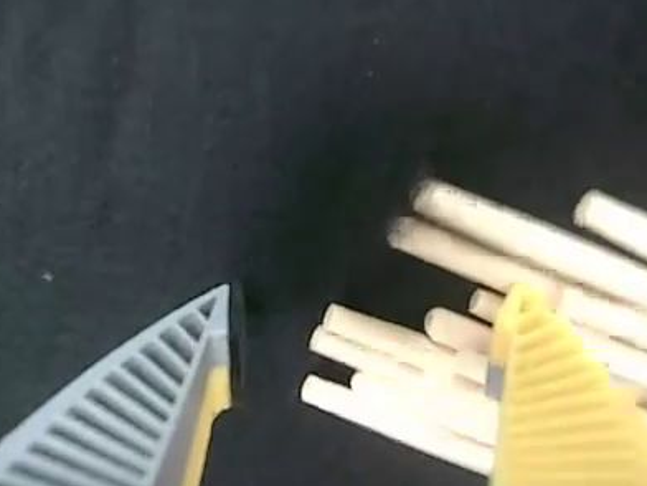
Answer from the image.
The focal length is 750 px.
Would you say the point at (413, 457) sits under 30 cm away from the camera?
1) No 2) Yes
2
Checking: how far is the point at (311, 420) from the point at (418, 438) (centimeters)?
2.0 cm
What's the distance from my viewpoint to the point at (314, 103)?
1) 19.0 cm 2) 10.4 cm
2
